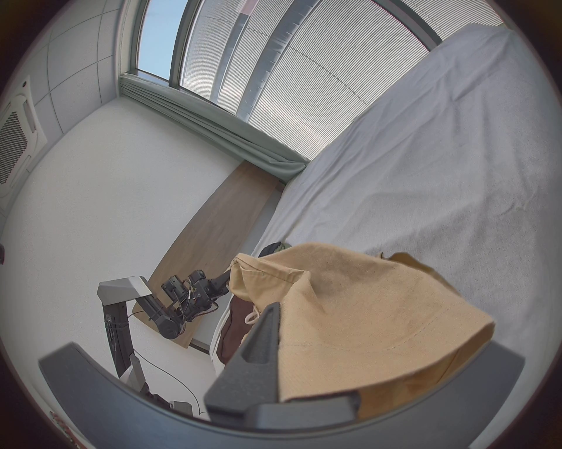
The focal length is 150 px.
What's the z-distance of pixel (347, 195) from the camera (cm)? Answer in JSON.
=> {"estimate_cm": 40.7}
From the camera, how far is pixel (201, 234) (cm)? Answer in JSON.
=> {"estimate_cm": 94.3}
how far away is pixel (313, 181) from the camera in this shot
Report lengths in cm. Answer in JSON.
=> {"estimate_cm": 76.3}
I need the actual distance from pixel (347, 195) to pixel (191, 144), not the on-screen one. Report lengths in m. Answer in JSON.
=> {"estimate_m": 1.485}
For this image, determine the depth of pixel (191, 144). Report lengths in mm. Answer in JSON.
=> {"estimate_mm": 1218}
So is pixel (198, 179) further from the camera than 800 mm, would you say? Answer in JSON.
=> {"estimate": true}
